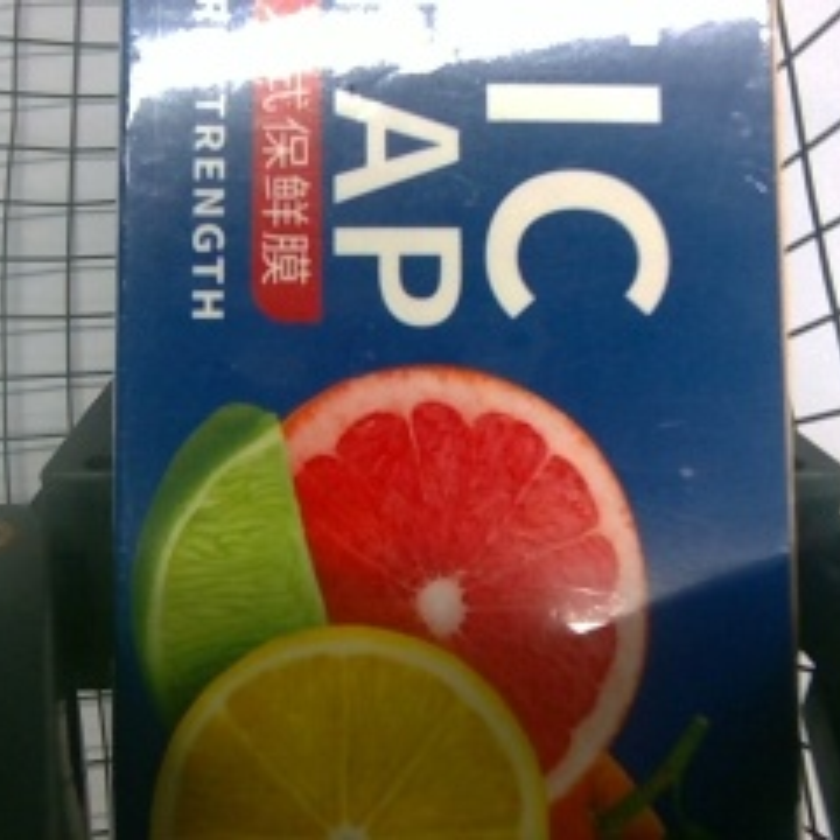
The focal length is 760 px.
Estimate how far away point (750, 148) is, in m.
0.072
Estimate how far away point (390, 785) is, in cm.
6.8
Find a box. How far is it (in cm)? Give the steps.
Position in the image: (453, 428)
Opposite edges: (117, 418), (785, 418)
Apparent size = 785 − 117 = 668 px
True size ≈ 6.2 cm
Distance = focal length × true size ÷ apparent size = 760 × 6.2 ÷ 668 = 7.1 cm
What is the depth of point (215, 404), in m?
0.071
